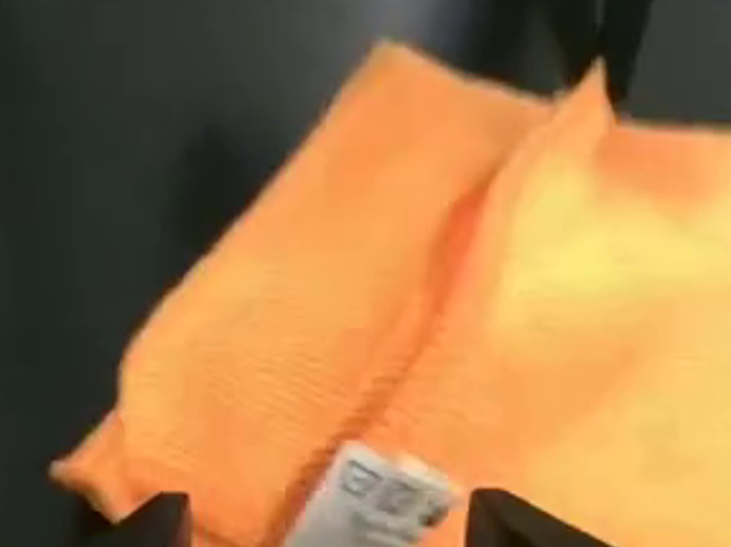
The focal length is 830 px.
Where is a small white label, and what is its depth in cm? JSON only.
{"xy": [365, 512], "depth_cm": 12.6}
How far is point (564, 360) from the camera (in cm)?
16.0
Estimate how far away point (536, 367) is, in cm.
15.8
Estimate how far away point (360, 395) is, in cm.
15.4
